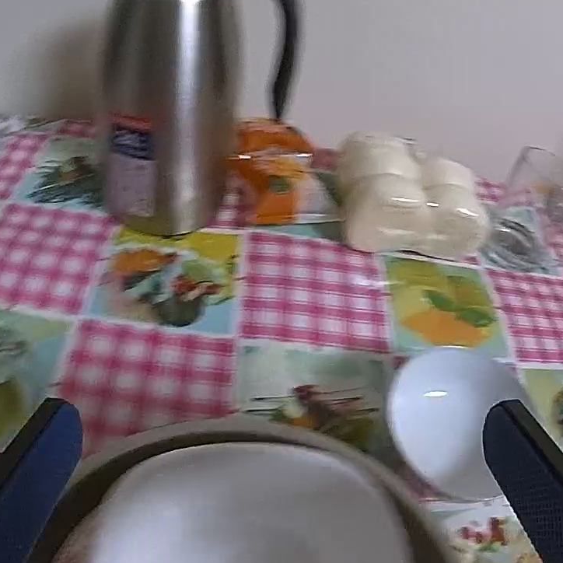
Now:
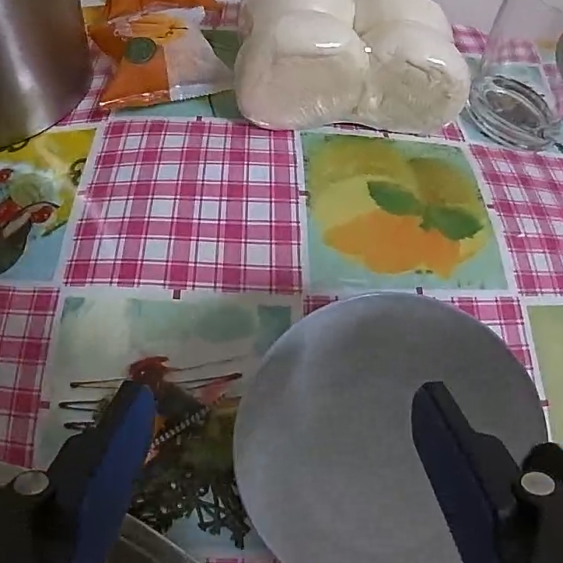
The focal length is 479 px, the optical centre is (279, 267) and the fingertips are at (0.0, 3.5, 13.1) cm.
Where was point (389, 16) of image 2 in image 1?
[442, 180]
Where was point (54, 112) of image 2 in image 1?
[206, 216]
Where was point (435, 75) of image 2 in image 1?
[469, 222]
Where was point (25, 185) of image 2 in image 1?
[196, 267]
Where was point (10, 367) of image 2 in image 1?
[202, 386]
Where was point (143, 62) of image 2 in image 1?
[280, 194]
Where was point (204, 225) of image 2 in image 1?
[328, 309]
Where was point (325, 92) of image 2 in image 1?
[402, 230]
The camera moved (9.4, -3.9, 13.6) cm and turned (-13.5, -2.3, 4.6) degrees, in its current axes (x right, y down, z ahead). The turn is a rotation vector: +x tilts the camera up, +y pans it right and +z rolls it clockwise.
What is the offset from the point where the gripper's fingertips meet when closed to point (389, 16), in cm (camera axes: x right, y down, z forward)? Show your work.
Match in image 1: (442, 180)
Lens distortion: large, but it mostly cancels out here
With the camera's turn undone = (442, 180) rotated by (13.5, 2.3, -4.6) degrees = (465, 38)
Disparity in x = 465 − 389 = 76 px
Pixels from centre = 465 − 279 = 186 px
Depth = (focal length × move right − pixels from centre × move ahead) ÷ disparity = (479 × 9.4 − 186 × 13.6) ÷ 76 = (4502.6 − 2529.6) ÷ 76 = 1973 ÷ 76 = 26.0 cm
Right of the camera ≈ 6.8 cm
Down from the camera ≈ -15.5 cm
From the fingertips = (right, down, depth) − fingertips = (6.8, -15.5, 26.0) − (0.0, 3.5, 13.1) = (6.8, -19.0, 12.9) cm
Would the fingertips close on that exact spot? no
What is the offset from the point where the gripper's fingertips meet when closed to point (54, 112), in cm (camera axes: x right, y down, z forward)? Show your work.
Match in image 1: (206, 216)
Lens distortion: too large to triangulate
Depth by eye ≈ 28.2 cm
Right of the camera ≈ -15.1 cm
Down from the camera ≈ -10.3 cm
From the fingertips = (right, down, depth) − fingertips = (-15.1, -10.3, 28.2) − (0.0, 3.5, 13.1) = (-15.1, -13.8, 15.1) cm
Would the fingertips close on that exact spot? no
